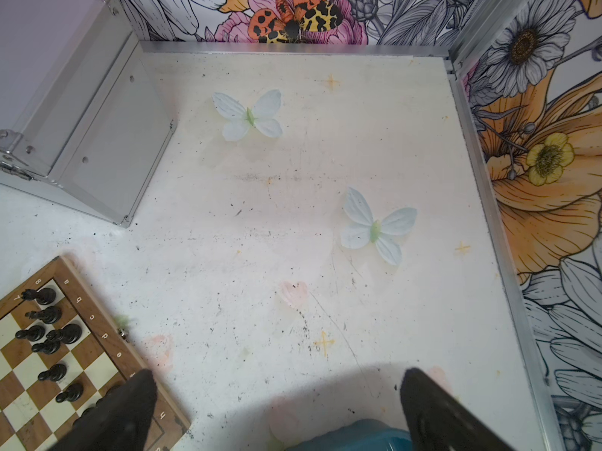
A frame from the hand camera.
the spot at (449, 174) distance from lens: 41 cm
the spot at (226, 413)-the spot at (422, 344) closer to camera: the spot at (226, 413)
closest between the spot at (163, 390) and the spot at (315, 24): the spot at (163, 390)
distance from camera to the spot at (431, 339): 33 cm
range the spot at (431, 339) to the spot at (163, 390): 32 cm
